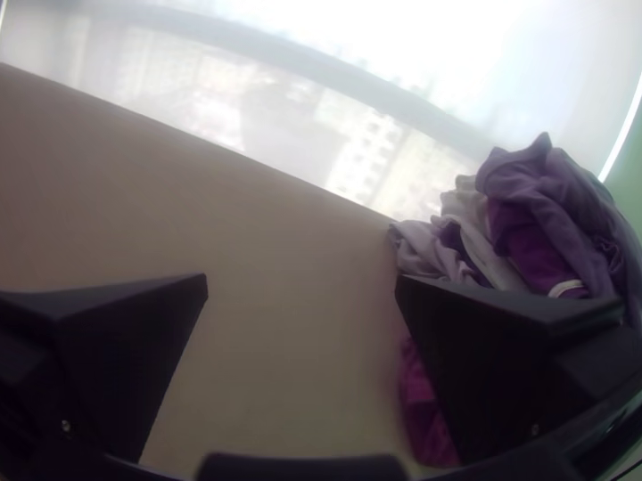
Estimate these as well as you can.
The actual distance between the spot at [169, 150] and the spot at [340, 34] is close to 36 centimetres.
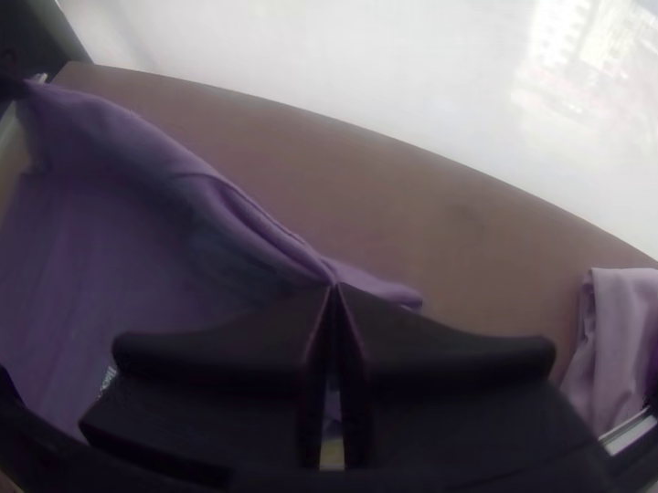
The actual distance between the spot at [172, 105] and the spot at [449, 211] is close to 31 centimetres.
